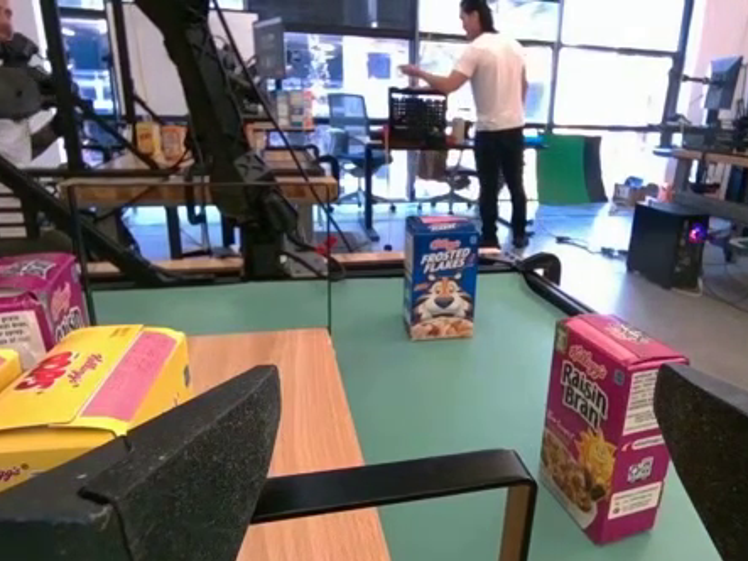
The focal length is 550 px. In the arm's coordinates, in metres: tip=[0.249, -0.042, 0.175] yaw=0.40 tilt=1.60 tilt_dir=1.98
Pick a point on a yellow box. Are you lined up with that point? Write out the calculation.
Yellow box: pixel (107, 381)
Spot straight below the gripper: (475, 462)
Gap right in the picture ≈ -0.100 m
Gap up in the picture ≈ 0.041 m
Picture right, in the arm's axes = (cos(yaw), sin(yaw)) = (cos(0.40), sin(0.40)) = (0.921, 0.389)
Picture up, in the arm's axes = (-sin(yaw), cos(yaw)) = (-0.389, 0.921)
Move = gap right × picture right + gap up × picture up = -0.100 × (0.921, 0.389) + 0.041 × (-0.389, 0.921) = (-0.108, -0.001) m
Target = tip + move = (0.249, -0.042) + (-0.108, -0.001) = (0.141, -0.043) m
Length of the move = √((-0.108)² + (-0.001)²) = 0.108 m
Lined up (within 0.02 m)? 0.108 ≥ 0.02, so no
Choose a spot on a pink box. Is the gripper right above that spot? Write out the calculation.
Pink box: pixel (603, 445)
Spot straight below the gripper: (475, 462)
Gap right in the picture ≈ 0.095 m
Gap up in the picture ≈ 0.176 m
Picture right, in the arm's axes = (cos(yaw), sin(yaw)) = (cos(0.40), sin(0.40)) = (0.921, 0.389)
Picture up, in the arm's axes = (-sin(yaw), cos(yaw)) = (-0.389, 0.921)
Move = gap right × picture right + gap up × picture up = 0.095 × (0.921, 0.389) + 0.176 × (-0.389, 0.921) = (0.019, 0.199) m
Target = tip + move = (0.249, -0.042) + (0.019, 0.199) = (0.268, 0.157) m
Length of the move = √(0.019² + 0.199²) = 0.200 m
Lined up (within 0.02 m)? 0.200 ≥ 0.02, so no
